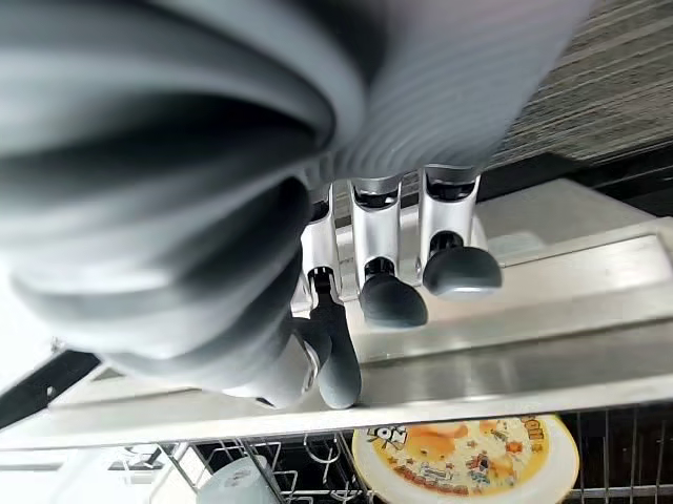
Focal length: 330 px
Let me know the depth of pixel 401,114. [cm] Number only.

8.2

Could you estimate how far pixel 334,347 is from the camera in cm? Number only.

11.6

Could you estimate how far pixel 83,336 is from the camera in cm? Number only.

6.0

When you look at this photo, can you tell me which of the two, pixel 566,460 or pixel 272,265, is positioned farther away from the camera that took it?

pixel 566,460

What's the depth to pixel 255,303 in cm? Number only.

7.2

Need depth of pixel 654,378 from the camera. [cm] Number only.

8.6

